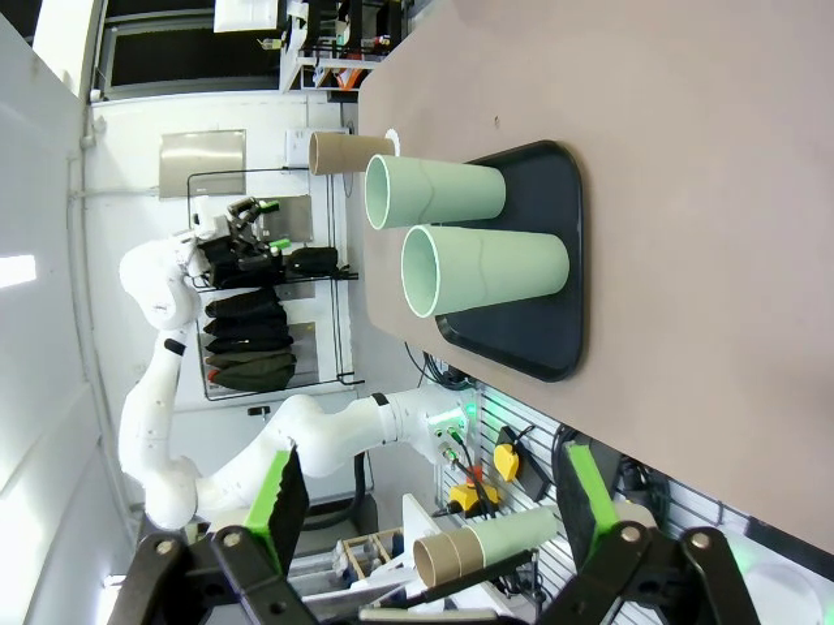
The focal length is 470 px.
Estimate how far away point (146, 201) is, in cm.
359.6
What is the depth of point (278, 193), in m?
3.92
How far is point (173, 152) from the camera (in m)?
3.58
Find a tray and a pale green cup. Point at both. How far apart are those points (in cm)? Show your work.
Tray: at (534, 337), depth ≈ 54.7 cm
Pale green cup: at (456, 270), depth ≈ 41.0 cm
Difference in the image plane ≈ 12.1 cm
Depth difference = 54.7 - 41.0 = 13.7 cm
Straight-line distance = sqrt(difference in the image plane^2 + depth difference^2) = sqrt(12.1^2 + 13.7^2) = 18.3 cm
